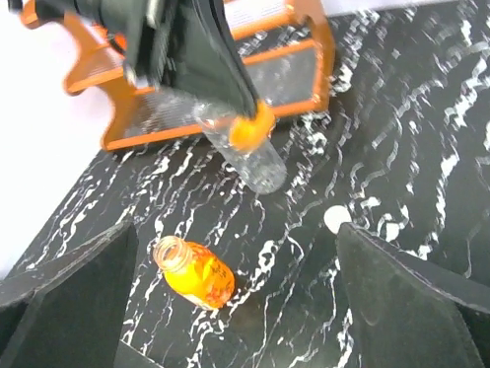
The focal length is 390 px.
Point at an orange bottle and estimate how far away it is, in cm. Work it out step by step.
Position in the image: (195, 272)
Edge pixels: (178, 293), (207, 249)
Size in the image = √((207 − 178)² + (293 − 249)²) = 53 px
True size ≈ 6.1 cm
Distance from the camera = focal length × true size / size in the image = 390 × 6.1 / 53 = 44.9 cm
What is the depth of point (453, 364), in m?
0.064
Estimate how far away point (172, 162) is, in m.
0.734
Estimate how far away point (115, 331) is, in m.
0.118
